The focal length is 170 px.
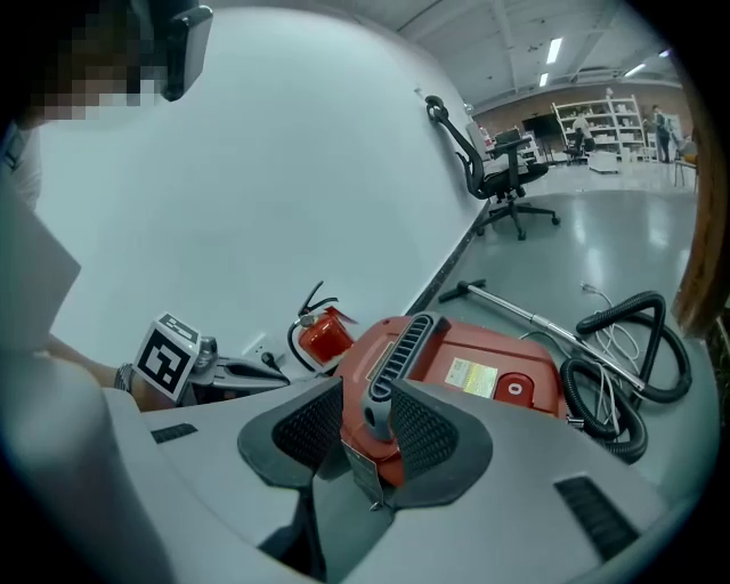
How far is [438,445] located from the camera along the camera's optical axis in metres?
0.061

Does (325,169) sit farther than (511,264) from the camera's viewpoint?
No

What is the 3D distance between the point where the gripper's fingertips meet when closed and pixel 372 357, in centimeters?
11.6

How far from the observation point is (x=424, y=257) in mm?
862

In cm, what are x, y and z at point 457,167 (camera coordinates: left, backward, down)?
(-73.6, -114.2, -103.5)

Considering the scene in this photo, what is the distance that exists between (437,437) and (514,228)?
1.590m

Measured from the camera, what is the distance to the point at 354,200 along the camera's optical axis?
1.950ft

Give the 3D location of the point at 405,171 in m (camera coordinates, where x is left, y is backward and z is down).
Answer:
(-0.188, -0.760, -0.614)

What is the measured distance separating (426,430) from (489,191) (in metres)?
1.413

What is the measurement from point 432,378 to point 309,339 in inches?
13.00

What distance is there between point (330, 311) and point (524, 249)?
117.4 centimetres

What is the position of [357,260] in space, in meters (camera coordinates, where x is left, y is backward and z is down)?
(0.039, -0.619, -0.117)

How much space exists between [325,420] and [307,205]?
22.08 inches

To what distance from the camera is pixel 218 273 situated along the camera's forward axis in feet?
1.177

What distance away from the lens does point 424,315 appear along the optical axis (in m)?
0.182

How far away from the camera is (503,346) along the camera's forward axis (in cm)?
14.1

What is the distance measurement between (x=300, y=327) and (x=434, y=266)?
76.2cm

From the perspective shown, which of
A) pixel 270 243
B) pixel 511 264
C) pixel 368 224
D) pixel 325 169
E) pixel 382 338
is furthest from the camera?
pixel 511 264

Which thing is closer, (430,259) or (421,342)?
(421,342)

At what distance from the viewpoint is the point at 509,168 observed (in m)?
0.744

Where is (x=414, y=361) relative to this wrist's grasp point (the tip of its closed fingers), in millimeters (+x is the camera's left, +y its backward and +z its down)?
(-48, -39, 8)

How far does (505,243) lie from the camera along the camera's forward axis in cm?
98.1

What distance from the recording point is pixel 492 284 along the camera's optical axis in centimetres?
76.9

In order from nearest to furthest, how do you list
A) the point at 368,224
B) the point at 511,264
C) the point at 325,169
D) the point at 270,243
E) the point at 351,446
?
the point at 351,446, the point at 270,243, the point at 325,169, the point at 368,224, the point at 511,264

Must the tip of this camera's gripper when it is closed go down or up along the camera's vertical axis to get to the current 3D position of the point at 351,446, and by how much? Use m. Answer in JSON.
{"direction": "down", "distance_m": 0.097}

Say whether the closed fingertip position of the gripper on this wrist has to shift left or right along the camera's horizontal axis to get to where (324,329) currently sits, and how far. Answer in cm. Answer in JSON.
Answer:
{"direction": "left", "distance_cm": 10.2}

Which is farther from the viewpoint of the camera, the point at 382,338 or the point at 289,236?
the point at 289,236
